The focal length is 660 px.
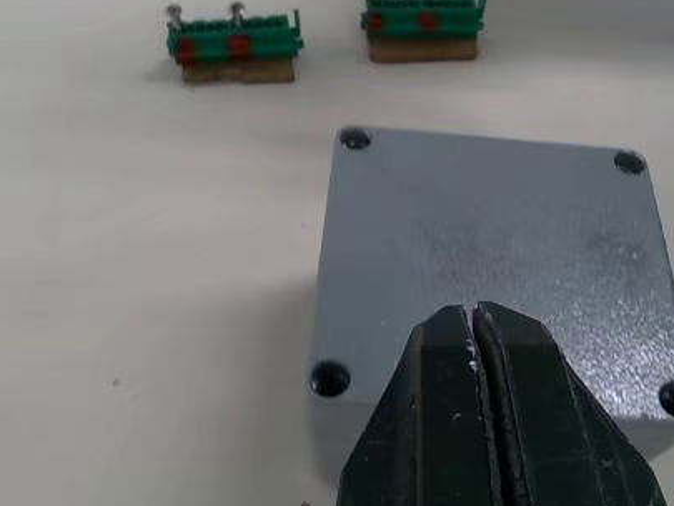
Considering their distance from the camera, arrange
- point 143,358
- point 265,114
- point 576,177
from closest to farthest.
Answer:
point 576,177 < point 143,358 < point 265,114

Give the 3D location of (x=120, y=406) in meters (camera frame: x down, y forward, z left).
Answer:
(0.040, 0.175, 0.056)

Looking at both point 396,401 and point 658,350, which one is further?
point 658,350

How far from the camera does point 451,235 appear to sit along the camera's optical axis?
0.451 feet

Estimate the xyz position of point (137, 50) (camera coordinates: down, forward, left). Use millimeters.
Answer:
(-78, 264, 77)

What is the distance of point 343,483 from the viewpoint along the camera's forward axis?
0.209ft

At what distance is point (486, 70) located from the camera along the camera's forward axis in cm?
26.0

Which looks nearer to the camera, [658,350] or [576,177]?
[658,350]

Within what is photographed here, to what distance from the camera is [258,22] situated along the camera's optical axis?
25.2 centimetres

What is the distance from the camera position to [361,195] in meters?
0.144

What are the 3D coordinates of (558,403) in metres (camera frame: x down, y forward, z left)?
(0.016, 0.065, -0.023)

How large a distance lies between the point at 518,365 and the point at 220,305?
0.440 ft

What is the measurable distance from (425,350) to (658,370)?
0.217ft

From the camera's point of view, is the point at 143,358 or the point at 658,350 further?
the point at 143,358

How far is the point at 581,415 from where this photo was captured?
0.064 meters

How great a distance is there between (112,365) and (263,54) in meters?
0.131

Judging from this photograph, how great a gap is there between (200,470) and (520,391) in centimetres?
11.7

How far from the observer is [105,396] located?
0.177m

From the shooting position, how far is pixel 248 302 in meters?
0.194

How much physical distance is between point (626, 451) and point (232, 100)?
21.1 cm

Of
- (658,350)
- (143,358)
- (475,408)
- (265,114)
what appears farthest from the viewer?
(265,114)

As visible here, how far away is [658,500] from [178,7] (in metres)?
0.257

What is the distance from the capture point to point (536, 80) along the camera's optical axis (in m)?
0.256
